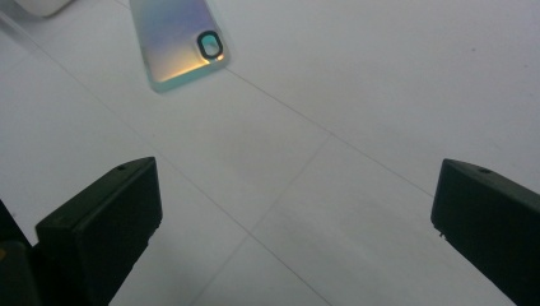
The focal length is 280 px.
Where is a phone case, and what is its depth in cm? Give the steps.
Pixel: (185, 51)
Opposite edges: (141, 47), (217, 26)
Size in pixels = √((217 − 141)² + (47 − 26)²) = 79 px
Physical size ≈ 7.5 cm
Distance = focal length × physical size ÷ size in pixels = 280 × 7.5 ÷ 79 = 26.6 cm
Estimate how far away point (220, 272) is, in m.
0.18
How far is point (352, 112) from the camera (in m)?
0.21
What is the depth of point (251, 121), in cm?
21.9
